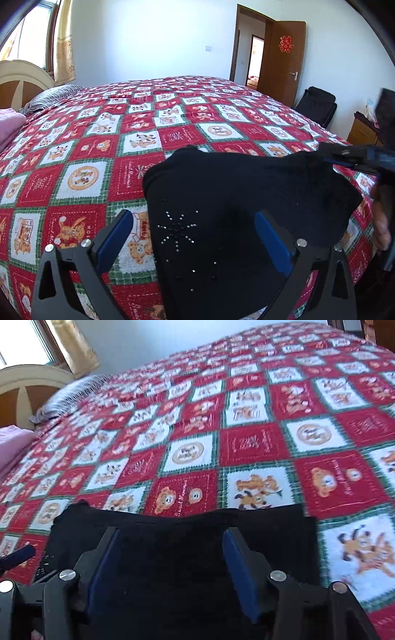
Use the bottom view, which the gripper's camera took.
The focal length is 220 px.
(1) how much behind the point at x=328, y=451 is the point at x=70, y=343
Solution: ~117.7 centimetres
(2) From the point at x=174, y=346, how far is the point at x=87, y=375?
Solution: ~94.6 centimetres
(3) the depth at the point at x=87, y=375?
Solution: ~161.3 centimetres
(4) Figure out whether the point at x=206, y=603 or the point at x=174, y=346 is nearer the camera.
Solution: the point at x=206, y=603
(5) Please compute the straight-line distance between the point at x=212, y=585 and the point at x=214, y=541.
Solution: ~3.9 centimetres
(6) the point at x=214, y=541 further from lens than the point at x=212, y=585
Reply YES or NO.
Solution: YES
